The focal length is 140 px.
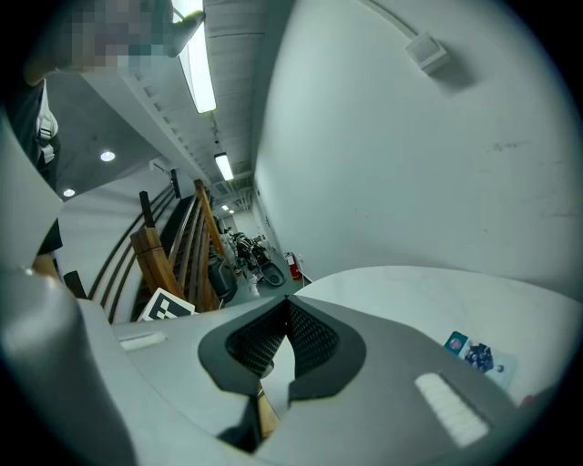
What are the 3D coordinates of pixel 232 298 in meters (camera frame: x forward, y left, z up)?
(2.065, 0.933, -1.167)

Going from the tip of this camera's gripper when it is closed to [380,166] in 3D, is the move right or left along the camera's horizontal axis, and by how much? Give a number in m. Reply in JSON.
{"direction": "right", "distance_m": 0.332}

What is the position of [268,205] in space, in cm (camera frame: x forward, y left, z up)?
(266.6, 40.1, 47.5)

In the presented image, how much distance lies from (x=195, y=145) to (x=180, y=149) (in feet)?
1.110

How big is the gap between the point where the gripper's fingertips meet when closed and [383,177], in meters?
0.523

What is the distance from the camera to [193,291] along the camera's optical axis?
118.3cm

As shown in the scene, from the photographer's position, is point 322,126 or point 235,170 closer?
point 322,126

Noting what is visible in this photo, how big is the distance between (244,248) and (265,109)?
6.313ft

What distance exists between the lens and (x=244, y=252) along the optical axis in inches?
88.09

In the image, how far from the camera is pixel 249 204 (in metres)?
3.983

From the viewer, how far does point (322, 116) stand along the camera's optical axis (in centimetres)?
54.6

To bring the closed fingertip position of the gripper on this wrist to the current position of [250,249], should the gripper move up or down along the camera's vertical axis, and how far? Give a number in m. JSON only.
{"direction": "down", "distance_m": 0.277}

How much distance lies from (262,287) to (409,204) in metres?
2.286

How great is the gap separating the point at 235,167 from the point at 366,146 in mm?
3161

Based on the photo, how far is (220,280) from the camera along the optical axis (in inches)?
77.17

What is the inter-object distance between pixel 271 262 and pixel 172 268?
150.4cm

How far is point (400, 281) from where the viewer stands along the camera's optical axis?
338 mm

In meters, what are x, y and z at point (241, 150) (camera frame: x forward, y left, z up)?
(2.398, 0.911, 1.537)

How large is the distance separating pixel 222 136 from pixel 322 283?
2.366 meters

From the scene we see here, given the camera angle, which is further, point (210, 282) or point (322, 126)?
point (210, 282)

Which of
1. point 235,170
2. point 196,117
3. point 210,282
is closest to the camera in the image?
point 196,117

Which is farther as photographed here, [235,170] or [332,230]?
[235,170]

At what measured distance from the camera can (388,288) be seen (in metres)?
0.340

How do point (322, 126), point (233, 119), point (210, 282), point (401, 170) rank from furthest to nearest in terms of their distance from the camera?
1. point (210, 282)
2. point (233, 119)
3. point (322, 126)
4. point (401, 170)

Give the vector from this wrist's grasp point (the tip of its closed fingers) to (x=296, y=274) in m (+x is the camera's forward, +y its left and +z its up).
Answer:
(1.927, -0.126, -0.635)

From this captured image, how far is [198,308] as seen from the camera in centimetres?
119.3

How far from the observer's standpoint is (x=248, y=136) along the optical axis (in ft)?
6.603
